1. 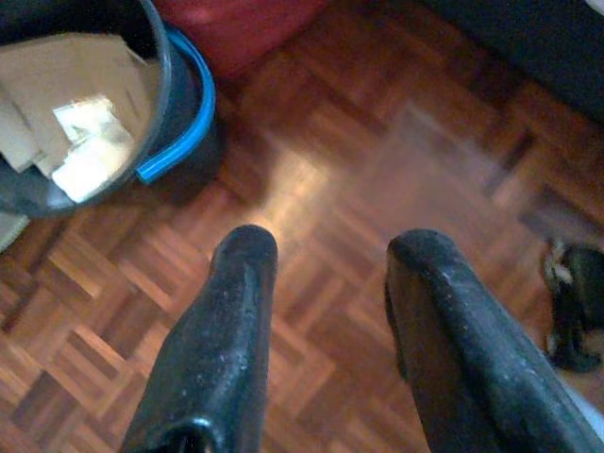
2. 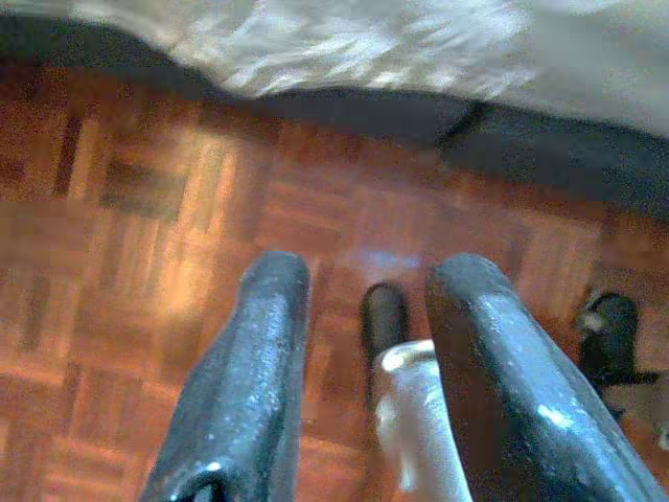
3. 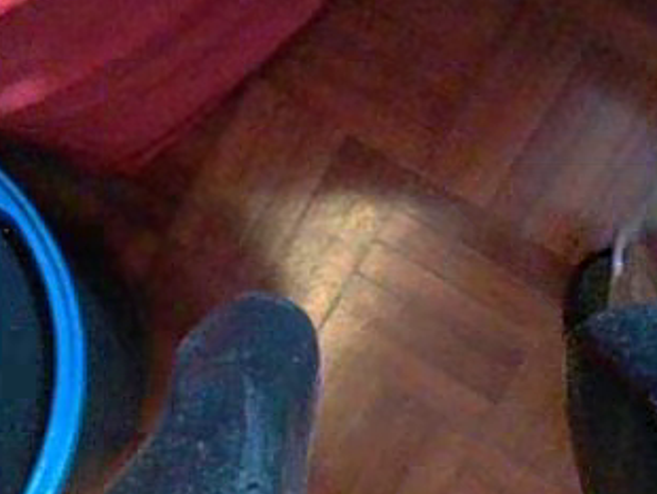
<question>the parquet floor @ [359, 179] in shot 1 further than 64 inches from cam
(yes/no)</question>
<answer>no</answer>
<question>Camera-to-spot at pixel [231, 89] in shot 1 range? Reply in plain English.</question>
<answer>Depth: 27.8 inches.</answer>
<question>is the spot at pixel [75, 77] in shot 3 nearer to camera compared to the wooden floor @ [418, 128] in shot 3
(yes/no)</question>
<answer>yes</answer>
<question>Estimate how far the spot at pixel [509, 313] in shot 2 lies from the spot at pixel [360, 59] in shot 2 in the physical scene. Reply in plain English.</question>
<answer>~11.8 inches</answer>
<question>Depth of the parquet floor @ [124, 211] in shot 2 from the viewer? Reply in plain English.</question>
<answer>Roughly 27.4 inches from the viewpoint.</answer>
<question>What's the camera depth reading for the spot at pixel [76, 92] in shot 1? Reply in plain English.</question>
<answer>Maybe 21.8 inches.</answer>
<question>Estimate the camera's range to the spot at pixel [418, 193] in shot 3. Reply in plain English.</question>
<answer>Roughly 22.1 inches from the viewpoint.</answer>
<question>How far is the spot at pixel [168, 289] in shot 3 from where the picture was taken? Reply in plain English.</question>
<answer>About 23.5 inches.</answer>
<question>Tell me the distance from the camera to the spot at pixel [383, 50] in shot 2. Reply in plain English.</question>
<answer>Estimated at 12.3 inches.</answer>
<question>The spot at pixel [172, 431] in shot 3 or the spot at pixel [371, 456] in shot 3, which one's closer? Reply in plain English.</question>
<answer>The spot at pixel [172, 431] in shot 3.</answer>
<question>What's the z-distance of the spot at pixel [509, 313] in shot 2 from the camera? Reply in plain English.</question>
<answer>Roughly 2.8 inches from the viewpoint.</answer>
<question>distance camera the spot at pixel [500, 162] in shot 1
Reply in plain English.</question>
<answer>I'd say 25.2 inches.</answer>
